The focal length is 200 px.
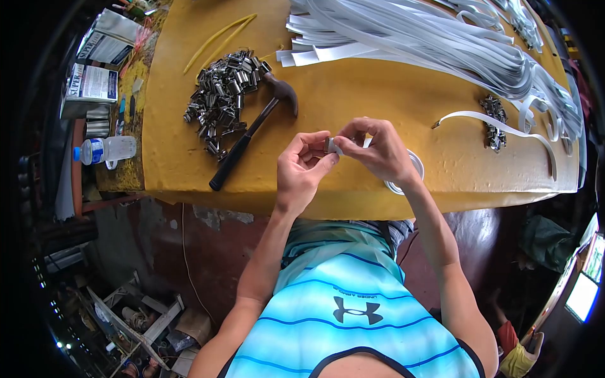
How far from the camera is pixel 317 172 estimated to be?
0.911 feet

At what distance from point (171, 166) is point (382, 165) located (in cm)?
44.5

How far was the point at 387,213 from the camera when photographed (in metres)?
0.40

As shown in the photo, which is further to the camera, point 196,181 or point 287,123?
point 196,181

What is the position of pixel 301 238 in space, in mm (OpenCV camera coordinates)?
(-4, 118, 462)

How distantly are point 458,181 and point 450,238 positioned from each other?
5.39 inches

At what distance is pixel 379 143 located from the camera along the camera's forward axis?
243mm

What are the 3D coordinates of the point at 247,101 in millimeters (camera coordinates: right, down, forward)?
(-107, -167, 340)

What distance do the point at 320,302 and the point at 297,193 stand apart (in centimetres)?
16.6

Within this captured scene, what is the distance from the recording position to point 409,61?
0.918 feet

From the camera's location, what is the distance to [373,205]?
0.39 metres

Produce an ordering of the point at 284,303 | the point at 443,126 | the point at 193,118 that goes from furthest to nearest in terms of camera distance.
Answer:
the point at 193,118 > the point at 443,126 > the point at 284,303

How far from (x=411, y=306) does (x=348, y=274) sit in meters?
0.13

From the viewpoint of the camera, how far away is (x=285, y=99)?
12.54 inches

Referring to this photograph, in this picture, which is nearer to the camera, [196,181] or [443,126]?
[443,126]

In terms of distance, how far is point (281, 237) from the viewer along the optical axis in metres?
0.32

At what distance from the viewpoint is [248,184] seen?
1.225ft

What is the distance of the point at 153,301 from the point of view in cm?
130.9

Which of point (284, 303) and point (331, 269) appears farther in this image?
point (331, 269)

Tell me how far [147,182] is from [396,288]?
0.64 meters

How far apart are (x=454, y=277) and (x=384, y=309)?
0.15 m

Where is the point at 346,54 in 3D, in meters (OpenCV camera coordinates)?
(0.075, -0.244, 0.286)

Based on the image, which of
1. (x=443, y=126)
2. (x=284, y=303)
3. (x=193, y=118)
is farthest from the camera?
(x=193, y=118)
